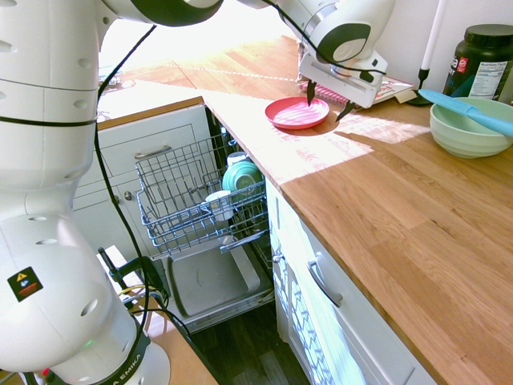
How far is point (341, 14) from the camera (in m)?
0.543
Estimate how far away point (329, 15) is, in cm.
54.6
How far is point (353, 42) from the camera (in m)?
0.570
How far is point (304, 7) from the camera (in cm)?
57.1
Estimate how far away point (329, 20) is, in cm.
54.4
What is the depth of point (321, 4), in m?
0.557
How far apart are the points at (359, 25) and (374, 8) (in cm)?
4.0
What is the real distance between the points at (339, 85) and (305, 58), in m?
0.101
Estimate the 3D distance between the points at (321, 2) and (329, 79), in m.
0.210
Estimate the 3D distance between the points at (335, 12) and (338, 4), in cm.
1.8
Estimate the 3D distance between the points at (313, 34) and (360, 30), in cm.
8.2
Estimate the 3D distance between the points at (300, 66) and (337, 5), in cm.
22.0
